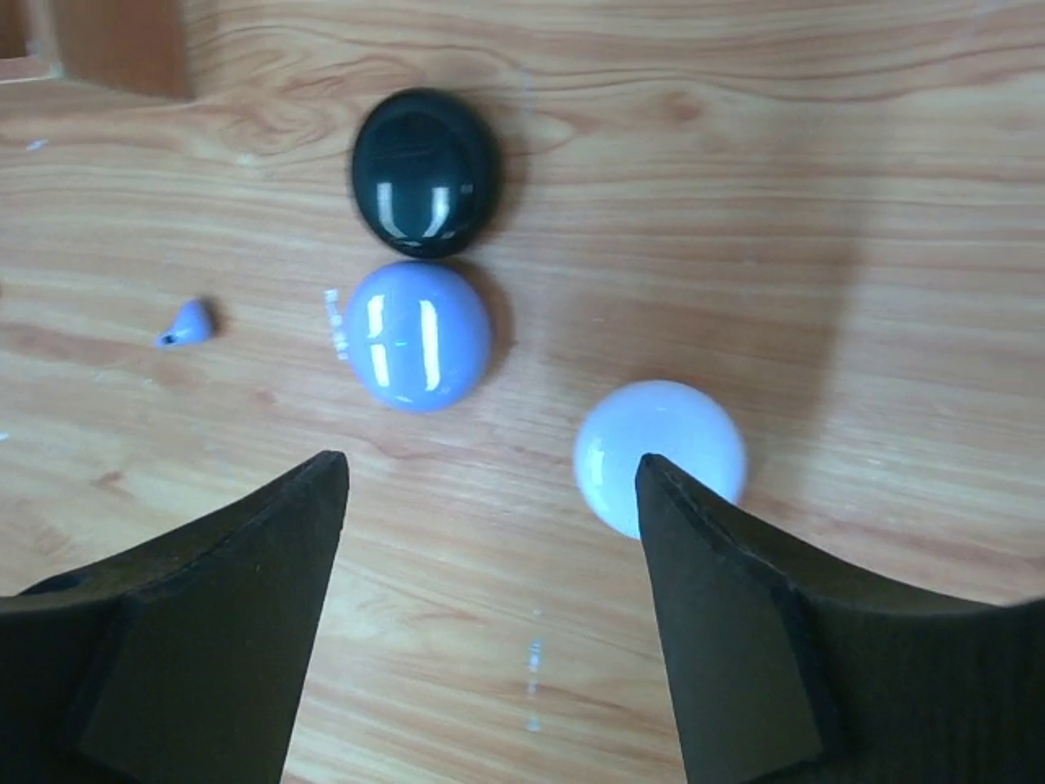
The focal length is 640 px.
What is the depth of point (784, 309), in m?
0.178
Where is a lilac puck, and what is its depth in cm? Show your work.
Pixel: (418, 334)
Edge pixels: (417, 263), (417, 410)
Size in pixels = 410 - 263 = 147 px
Real size ≈ 4.6 cm
Distance = focal length · real size / size in pixels = 640 · 4.6 / 147 = 20.0 cm
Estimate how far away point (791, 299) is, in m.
0.176
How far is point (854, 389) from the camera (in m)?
0.176
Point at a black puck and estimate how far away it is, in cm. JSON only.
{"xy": [426, 172], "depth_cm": 18.2}
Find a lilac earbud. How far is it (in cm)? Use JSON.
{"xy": [188, 322], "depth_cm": 24.1}
